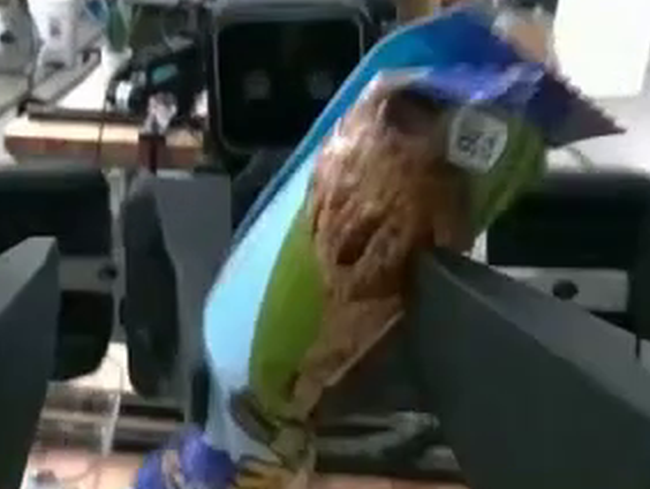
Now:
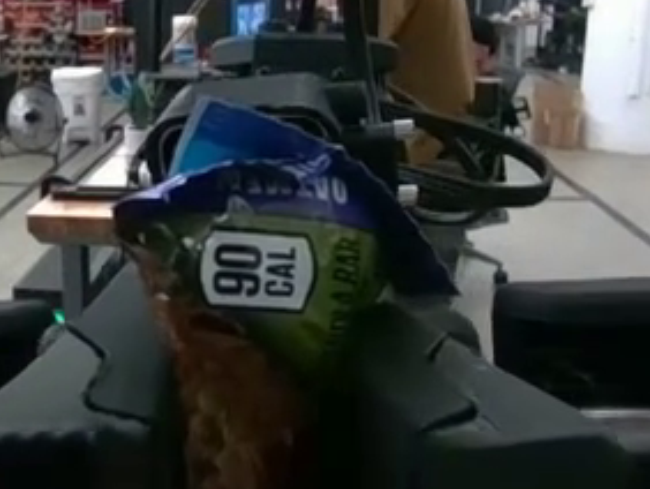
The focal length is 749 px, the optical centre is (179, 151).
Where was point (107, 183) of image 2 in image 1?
[82, 105]
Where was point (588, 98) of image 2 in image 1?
[560, 38]
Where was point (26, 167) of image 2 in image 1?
[0, 88]
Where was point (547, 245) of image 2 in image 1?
hidden
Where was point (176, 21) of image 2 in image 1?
out of view
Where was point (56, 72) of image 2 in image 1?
out of view
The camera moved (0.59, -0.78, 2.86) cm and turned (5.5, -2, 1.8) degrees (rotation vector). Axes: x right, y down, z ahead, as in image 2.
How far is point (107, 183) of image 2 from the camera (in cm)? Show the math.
Match in image 1: (82, 105)
Lens distortion: small
Without the rotation = (82, 105) rotated by (-5.5, 2, -1.8) degrees = (108, 180)
Parallax in y = 180 - 183 = -3 px, too small to triangulate
Estimated depth ~ 205.1 cm
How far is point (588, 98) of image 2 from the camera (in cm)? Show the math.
Match in image 1: (560, 38)
Lens distortion: small
Without the rotation = (560, 38) rotated by (-5.5, 2, -1.8) degrees = (587, 97)
Parallax in x = 587 - 588 = -1 px, too small to triangulate
Estimated depth ~ 492.6 cm
